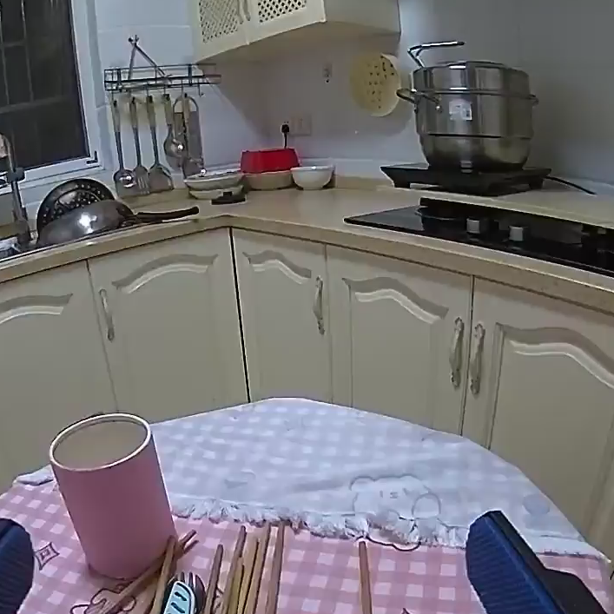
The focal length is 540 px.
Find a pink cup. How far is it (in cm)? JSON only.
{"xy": [119, 478], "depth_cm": 36.2}
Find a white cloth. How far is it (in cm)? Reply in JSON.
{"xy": [332, 470], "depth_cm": 49.8}
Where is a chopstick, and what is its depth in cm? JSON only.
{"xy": [366, 579], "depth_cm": 37.1}
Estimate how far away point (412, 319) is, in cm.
104.1
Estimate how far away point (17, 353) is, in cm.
126.3
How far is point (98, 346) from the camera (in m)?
1.387
